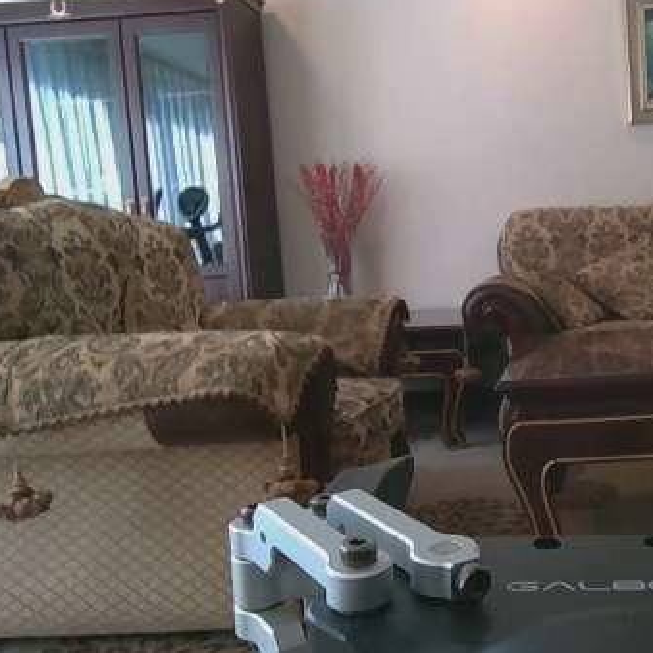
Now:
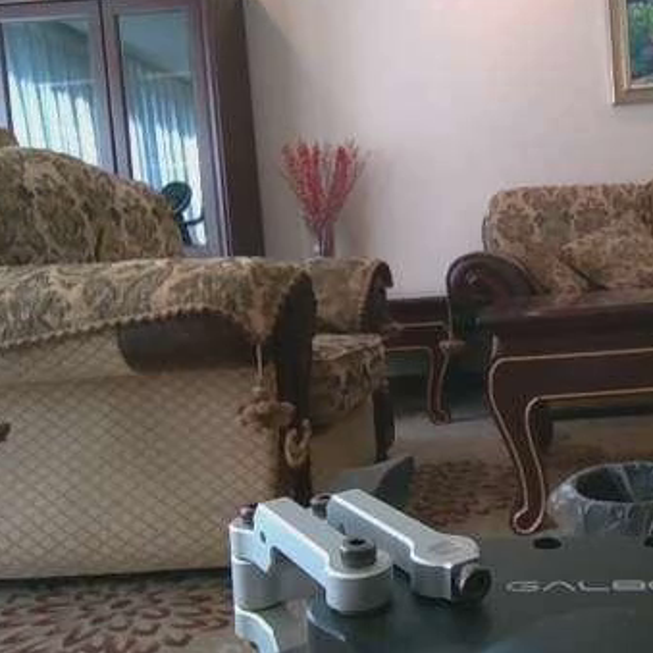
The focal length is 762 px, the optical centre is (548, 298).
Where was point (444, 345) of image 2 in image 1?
[459, 374]
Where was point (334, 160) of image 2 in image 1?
[350, 178]
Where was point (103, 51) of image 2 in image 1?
[123, 70]
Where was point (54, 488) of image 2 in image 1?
[85, 551]
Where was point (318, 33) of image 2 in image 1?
[336, 49]
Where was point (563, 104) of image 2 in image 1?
[579, 123]
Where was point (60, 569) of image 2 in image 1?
[91, 628]
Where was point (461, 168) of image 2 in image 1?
[477, 186]
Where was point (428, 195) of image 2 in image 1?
[444, 213]
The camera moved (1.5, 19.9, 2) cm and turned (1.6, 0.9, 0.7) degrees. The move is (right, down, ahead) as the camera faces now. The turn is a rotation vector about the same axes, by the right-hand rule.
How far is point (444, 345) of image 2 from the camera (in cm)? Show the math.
Same point in image 1: (459, 374)
Lens distortion: small
Without the rotation = (459, 374) rotated by (-1.6, -0.9, -0.7) degrees = (448, 397)
Shift in y = 397 − 345 = 52 px
Pixels from centre = 397 − 298 = 99 px
Depth = (focal length × move down − pixels from centre × move ahead) / shift = (762 × 19.9 − 99 × 2) / 52 = (15163.8 − 198) / 52 = 14965.8 / 52 = 287.8 cm
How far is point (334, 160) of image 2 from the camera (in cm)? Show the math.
Same point in image 1: (350, 178)
Lens distortion: small
Without the rotation = (350, 178) rotated by (-1.6, -0.9, -0.7) degrees = (337, 202)
Shift in y = 202 − 160 = 42 px
Pixels from centre = 202 − 298 = -96 px
Depth = (focal length × move down − pixels from centre × move ahead) / shift = (762 × 19.9 − (-96) × 2) / 42 = (15163.8 − (-192)) / 42 = 15355.8 / 42 = 365.6 cm
